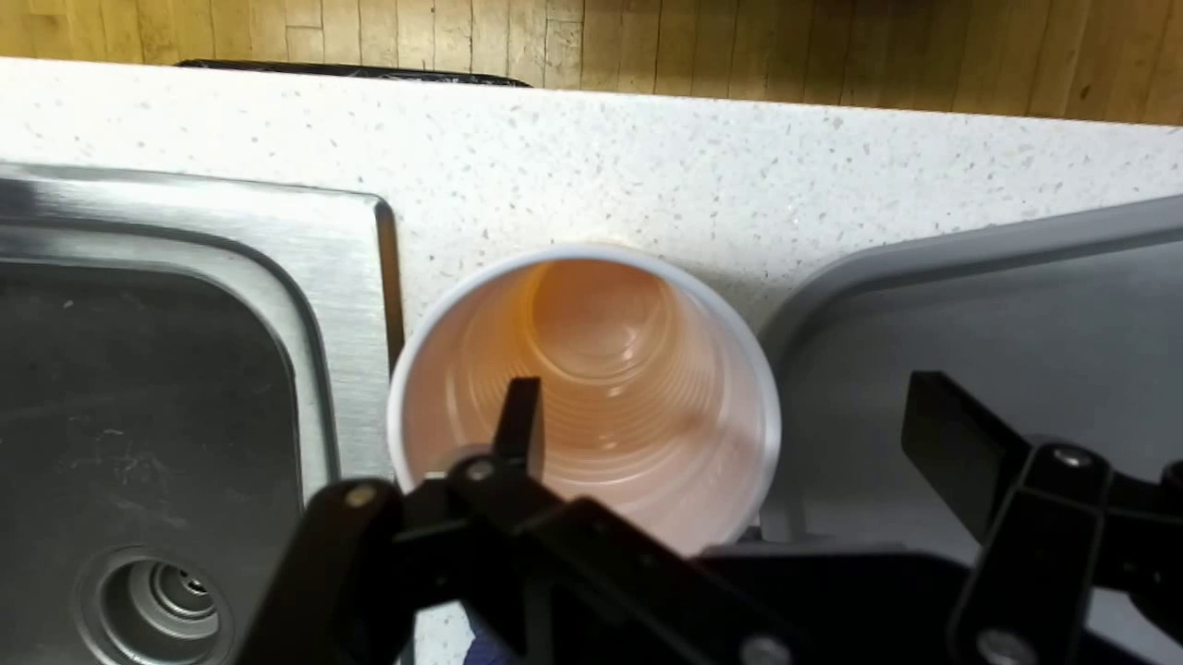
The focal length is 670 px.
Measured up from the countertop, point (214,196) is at 0.0 cm.
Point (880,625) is 19.5 cm above the countertop.
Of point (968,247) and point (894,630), point (894,630) is higher.
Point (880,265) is 1.7 cm above the countertop.
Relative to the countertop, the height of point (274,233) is 0.0 cm.
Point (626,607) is 19.8 cm above the countertop.
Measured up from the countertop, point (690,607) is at 20.0 cm.
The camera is 26.5 cm above the countertop.
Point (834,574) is 18.6 cm above the countertop.
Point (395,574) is 17.3 cm above the countertop.
